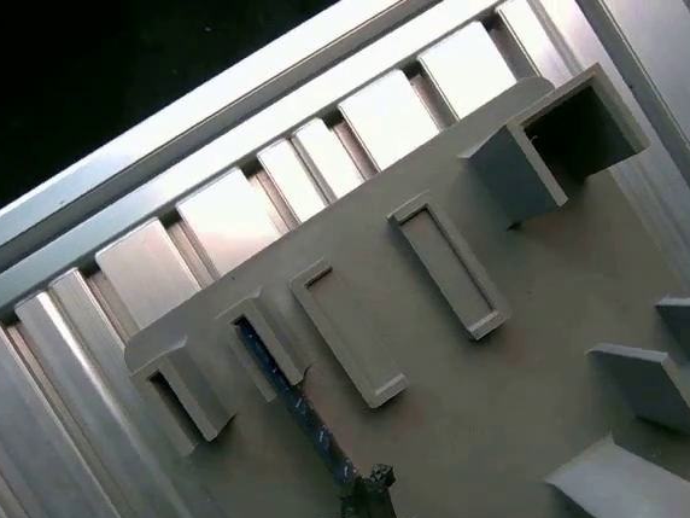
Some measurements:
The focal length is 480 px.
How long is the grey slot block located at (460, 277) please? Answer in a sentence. The length of the grey slot block located at (460, 277) is about 5.7 cm.
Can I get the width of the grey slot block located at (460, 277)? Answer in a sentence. The physical width of the grey slot block located at (460, 277) comes out to 1.8 cm.
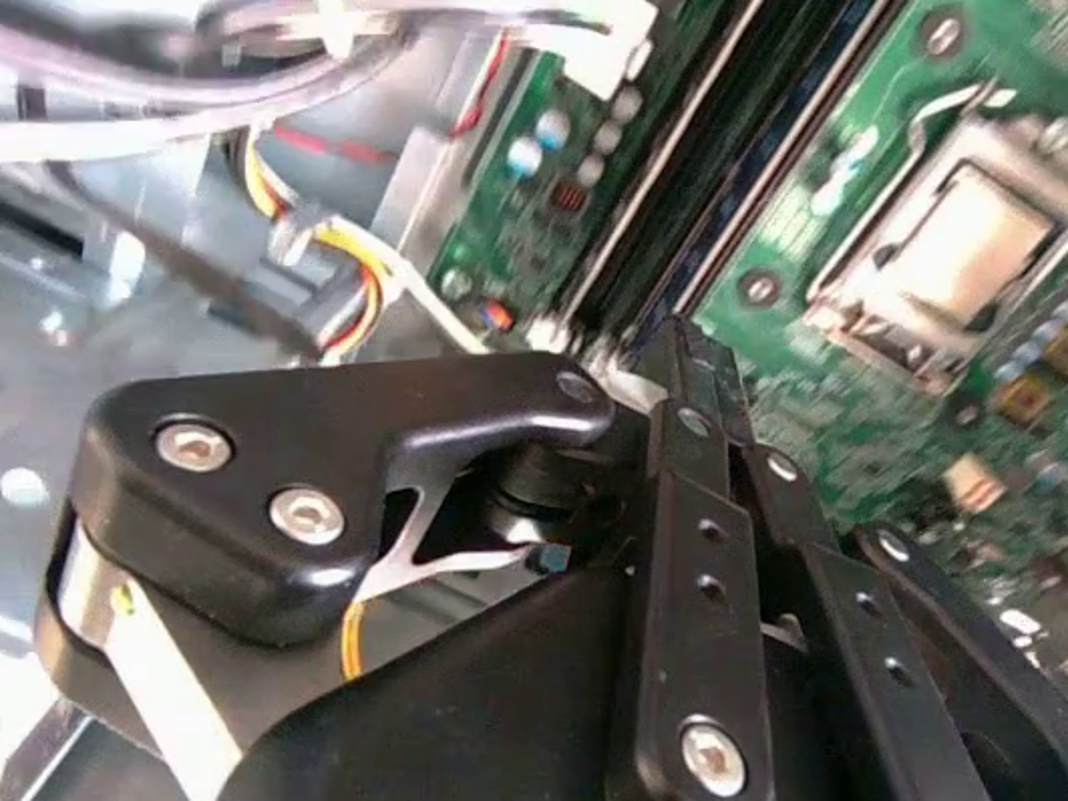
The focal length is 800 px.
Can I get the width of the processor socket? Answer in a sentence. The physical width of the processor socket comes out to 6.7 cm.
